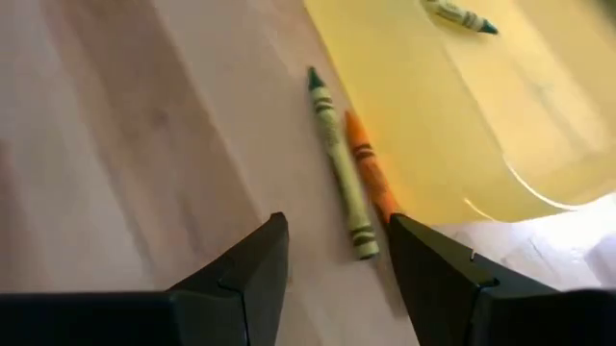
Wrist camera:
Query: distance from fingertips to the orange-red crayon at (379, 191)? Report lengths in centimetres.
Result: 4
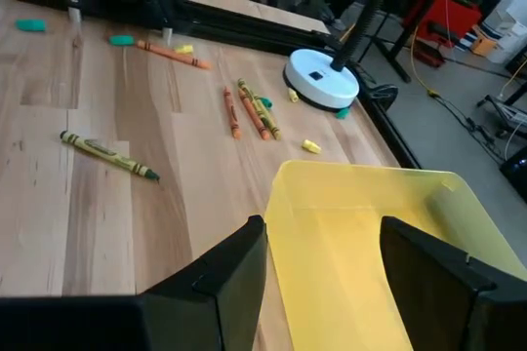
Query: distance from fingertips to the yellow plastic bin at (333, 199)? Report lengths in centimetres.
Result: 24
